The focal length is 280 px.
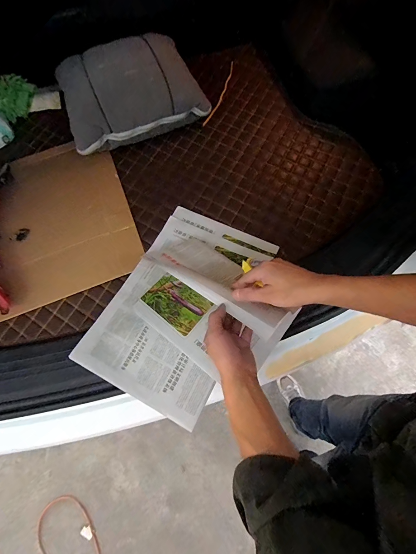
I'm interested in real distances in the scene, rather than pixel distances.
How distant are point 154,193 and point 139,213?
0.236ft

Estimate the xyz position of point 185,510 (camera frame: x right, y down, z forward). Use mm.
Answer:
(-92, 958, 1137)

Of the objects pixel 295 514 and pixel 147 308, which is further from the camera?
pixel 147 308

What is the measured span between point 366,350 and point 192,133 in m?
1.197

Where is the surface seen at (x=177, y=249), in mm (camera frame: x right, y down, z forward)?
(-64, -58, 586)

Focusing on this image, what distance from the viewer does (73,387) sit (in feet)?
1.864

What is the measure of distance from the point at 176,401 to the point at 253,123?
0.746 metres

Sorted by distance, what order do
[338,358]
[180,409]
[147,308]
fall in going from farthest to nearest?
[338,358]
[147,308]
[180,409]

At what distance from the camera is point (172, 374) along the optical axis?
538 mm

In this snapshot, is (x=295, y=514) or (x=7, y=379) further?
(x=7, y=379)

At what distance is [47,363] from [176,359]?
0.878 ft

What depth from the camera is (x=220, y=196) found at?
709 millimetres

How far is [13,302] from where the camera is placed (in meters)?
0.619

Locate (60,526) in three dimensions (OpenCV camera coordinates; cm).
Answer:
(-60.9, 102.9, 114.6)

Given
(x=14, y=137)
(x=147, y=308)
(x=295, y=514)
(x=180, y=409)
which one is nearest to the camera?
(x=295, y=514)

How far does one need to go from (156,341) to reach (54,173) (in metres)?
0.522

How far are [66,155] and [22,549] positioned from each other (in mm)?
1518

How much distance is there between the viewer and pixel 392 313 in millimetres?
342

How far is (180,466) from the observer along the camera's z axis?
3.896 feet

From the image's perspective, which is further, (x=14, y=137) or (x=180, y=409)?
(x=14, y=137)

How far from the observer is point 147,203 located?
0.712 metres

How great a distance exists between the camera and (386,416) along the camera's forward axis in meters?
0.436

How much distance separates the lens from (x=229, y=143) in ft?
2.544
